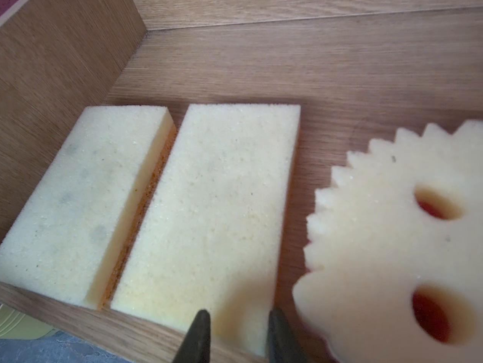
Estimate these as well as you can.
To bring the tool in line with the yellow cup, nudge it left.
The camera is separated from the yellow cup by 36.6 centimetres.
